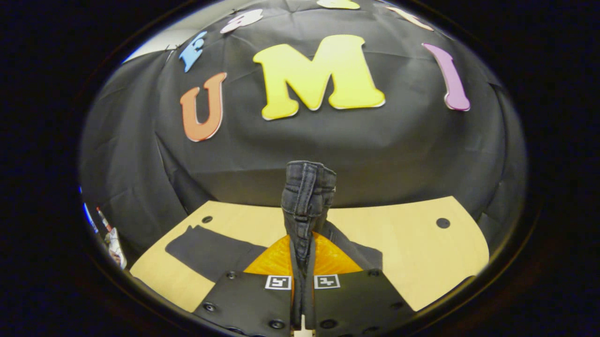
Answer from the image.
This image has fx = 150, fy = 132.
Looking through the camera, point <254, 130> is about 52 cm away.
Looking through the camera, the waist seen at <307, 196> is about 11 cm away.
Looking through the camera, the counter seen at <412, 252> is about 26 cm away.
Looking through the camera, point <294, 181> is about 12 cm away.
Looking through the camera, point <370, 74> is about 34 cm away.
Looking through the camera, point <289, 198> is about 12 cm away.
